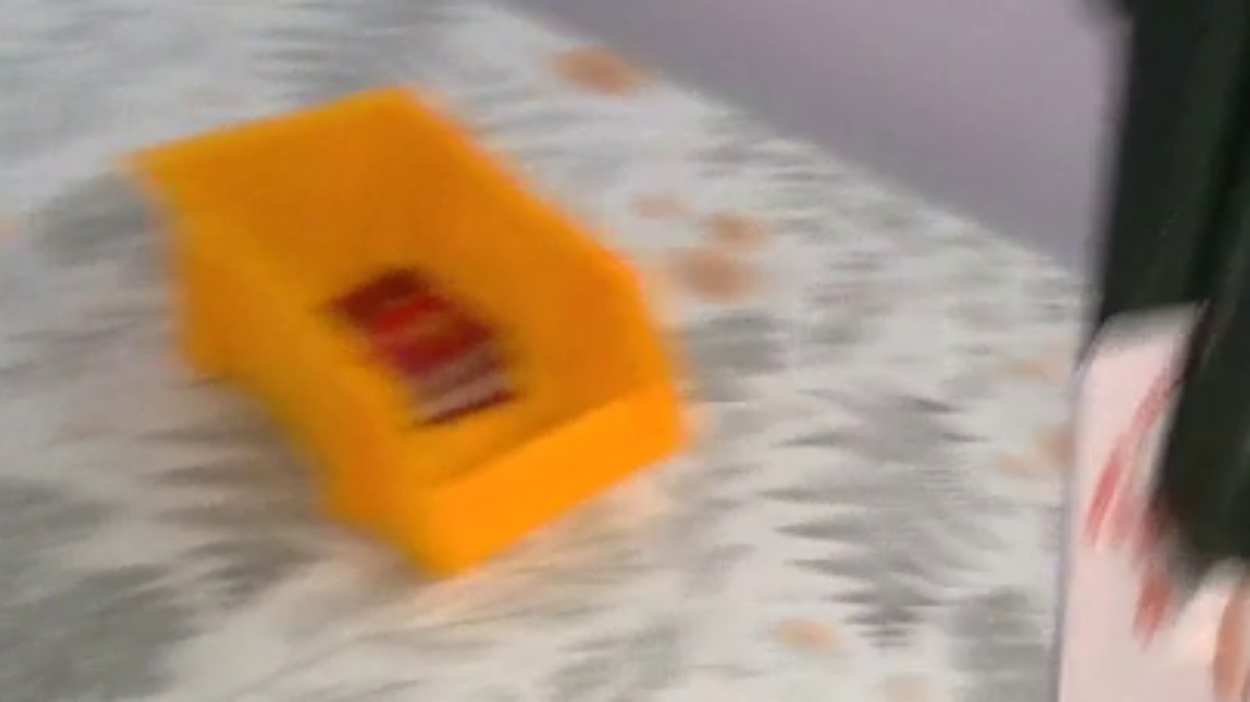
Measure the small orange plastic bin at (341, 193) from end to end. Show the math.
Real size ≈ 18.3 cm
Opposite edges: (236, 130), (583, 500)
Size in pixels = √((583 - 236)² + (500 - 130)²) = 507 px
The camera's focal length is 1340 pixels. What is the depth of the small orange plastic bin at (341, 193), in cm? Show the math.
Depth = focal length × real size / size in pixels = 1340 × 18.3 / 507 = 48.4 cm
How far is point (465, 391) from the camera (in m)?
0.525
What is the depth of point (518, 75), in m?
0.703
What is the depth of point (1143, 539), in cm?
10.1
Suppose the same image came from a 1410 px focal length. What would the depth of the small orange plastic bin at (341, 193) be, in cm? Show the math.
Depth = focal length × real size / size in pixels = 1410 × 18.3 / 507 = 50.9 cm
